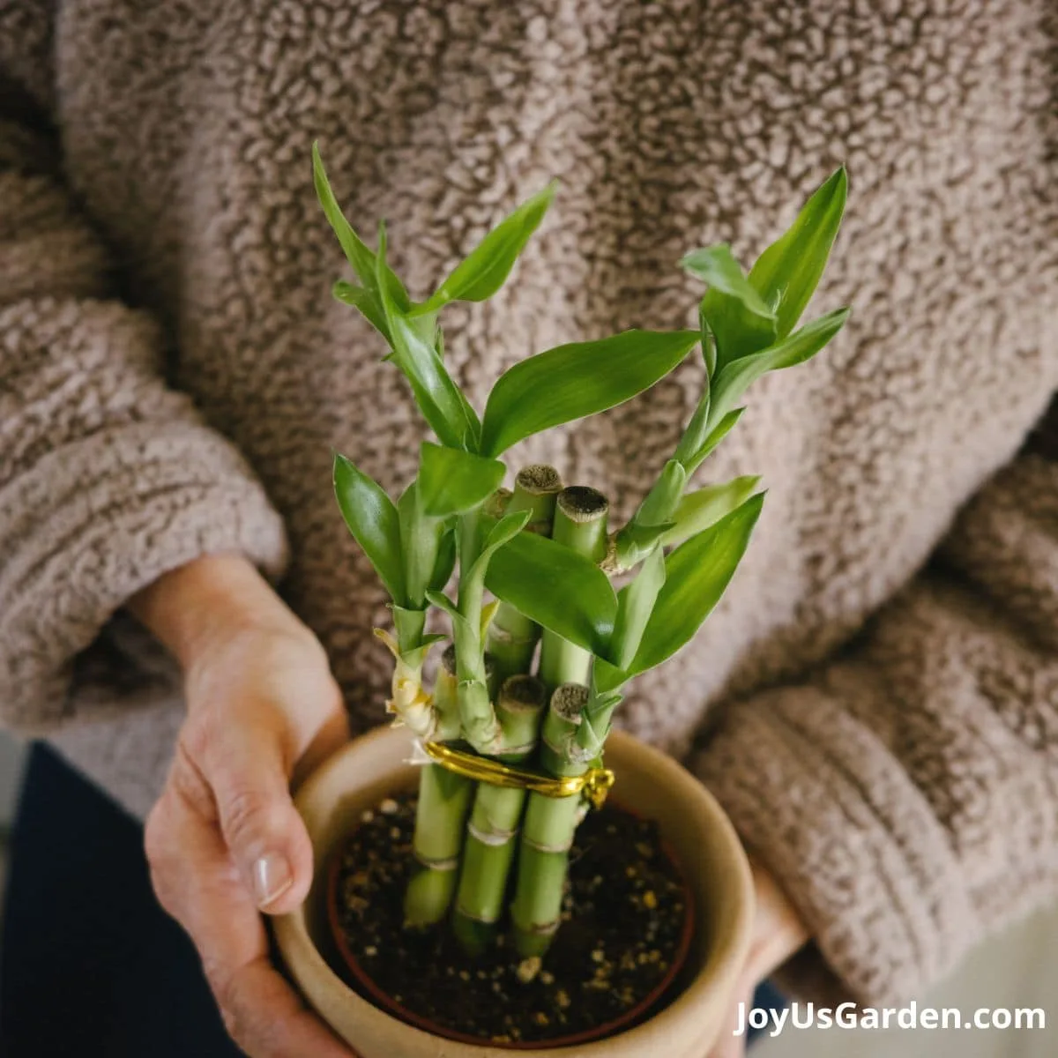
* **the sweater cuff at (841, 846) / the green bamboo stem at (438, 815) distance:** 18.1 cm
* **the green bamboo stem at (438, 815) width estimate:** 1.5 cm
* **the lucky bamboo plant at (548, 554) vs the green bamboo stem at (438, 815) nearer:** the lucky bamboo plant
